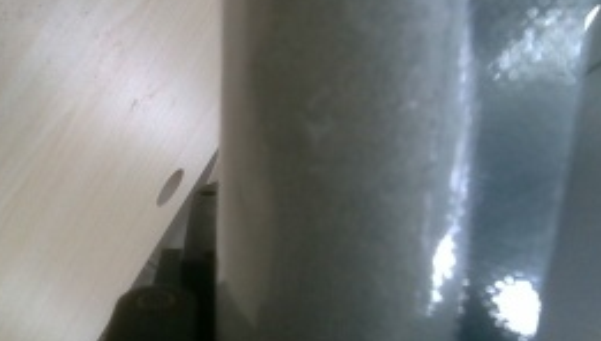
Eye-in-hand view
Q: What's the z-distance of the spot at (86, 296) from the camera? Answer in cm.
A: 50.9 centimetres
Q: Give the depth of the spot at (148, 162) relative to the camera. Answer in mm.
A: 465 millimetres
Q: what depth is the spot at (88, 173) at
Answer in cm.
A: 36.3 centimetres
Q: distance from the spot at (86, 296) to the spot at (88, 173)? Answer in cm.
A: 20.9 centimetres
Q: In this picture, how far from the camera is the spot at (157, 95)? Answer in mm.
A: 402 millimetres
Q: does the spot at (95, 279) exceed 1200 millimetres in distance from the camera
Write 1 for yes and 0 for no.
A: 0
